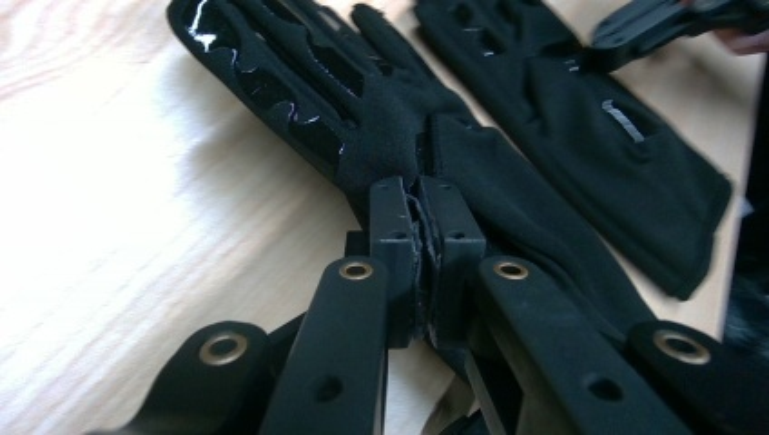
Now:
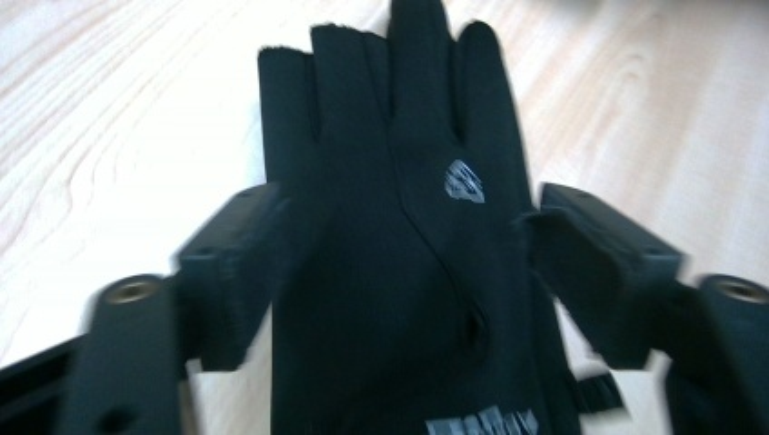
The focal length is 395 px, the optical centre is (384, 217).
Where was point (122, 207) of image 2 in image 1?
[75, 63]
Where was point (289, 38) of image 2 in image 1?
out of view
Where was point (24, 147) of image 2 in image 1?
out of view
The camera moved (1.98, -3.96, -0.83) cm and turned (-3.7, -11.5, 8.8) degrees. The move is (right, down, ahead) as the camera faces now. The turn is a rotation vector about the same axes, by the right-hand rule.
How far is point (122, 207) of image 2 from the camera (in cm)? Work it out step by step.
Match in image 1: (75, 63)
Lens distortion: small
With the camera's turn undone = (75, 63) rotated by (3.7, 11.5, -8.8) degrees = (163, 93)
Shift in y = 93 - 207 = -114 px
Pixels from centre = 93 - 217 = -124 px
Depth = (focal length * move down - pixels from centre * move ahead) / shift = (395 * (-3.96) - (-124) * (-0.83)) / (-114) = (-1564.2 - 102.92) / (-114) = -1667.12 / (-114) = 14.6 cm
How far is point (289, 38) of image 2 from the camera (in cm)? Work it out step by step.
Match in image 1: out of view, so can't triangulate
Depth: about 18.2 cm
